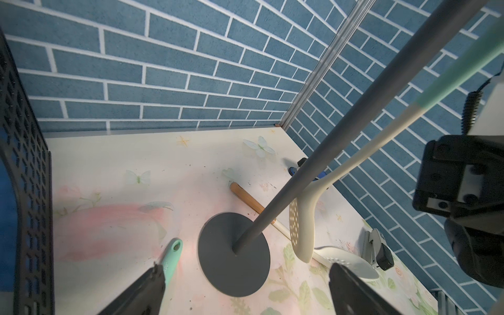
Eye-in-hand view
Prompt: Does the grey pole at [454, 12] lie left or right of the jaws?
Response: Right

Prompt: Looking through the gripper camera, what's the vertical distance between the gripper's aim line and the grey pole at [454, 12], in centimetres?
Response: Up: 11.7 centimetres

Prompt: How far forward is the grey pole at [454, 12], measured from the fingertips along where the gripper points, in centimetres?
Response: 6.6 centimetres

